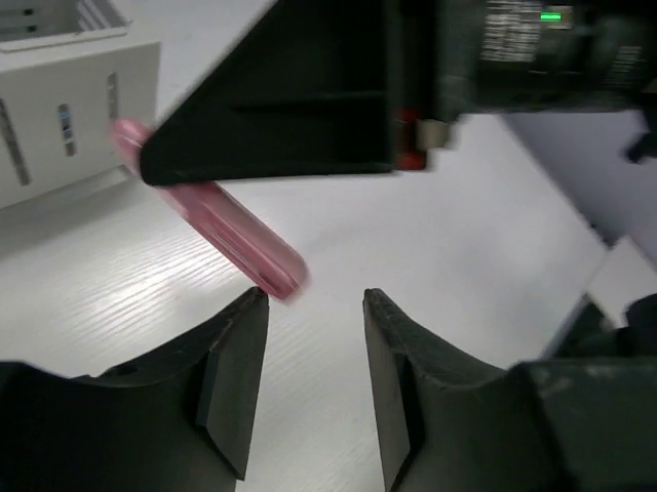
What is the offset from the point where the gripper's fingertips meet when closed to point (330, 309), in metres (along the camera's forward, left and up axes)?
(0.214, -0.005, -0.036)

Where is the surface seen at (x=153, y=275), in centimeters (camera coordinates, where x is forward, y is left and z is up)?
(31.1, 13.8, -1.8)

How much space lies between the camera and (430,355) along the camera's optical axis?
3.29 inches

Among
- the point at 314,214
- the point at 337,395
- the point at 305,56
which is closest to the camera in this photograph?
the point at 305,56

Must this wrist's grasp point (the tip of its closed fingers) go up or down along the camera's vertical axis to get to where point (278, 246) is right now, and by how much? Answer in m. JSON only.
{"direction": "up", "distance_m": 0.018}

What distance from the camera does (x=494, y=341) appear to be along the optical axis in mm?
430

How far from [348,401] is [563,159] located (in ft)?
1.847

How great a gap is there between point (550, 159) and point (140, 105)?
2.100 ft

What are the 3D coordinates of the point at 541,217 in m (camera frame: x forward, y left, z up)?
(0.568, -0.299, 0.048)

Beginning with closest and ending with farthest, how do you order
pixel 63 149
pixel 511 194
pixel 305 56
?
1. pixel 305 56
2. pixel 63 149
3. pixel 511 194

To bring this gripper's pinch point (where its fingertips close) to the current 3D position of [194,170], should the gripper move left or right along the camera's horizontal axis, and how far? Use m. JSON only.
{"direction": "left", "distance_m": 0.036}

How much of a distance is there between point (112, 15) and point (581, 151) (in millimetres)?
659

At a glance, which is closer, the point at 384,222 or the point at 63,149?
the point at 63,149

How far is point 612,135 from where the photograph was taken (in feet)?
1.954

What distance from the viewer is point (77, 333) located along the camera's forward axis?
0.894ft

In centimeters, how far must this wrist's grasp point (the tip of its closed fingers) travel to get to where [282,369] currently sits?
19.2

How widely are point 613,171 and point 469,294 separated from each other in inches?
14.68

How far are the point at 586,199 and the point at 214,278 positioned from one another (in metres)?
0.623

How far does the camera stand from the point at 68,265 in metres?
0.287

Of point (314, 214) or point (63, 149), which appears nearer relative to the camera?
point (63, 149)

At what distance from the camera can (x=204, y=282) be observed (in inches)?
12.80

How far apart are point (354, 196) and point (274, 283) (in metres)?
0.308

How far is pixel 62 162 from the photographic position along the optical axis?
27.2 cm

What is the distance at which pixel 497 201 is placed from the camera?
1.774ft

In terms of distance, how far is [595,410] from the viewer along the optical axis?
0.032m

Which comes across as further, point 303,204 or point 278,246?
point 303,204

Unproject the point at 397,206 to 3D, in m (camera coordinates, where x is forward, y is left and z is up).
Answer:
(0.455, -0.075, 0.051)
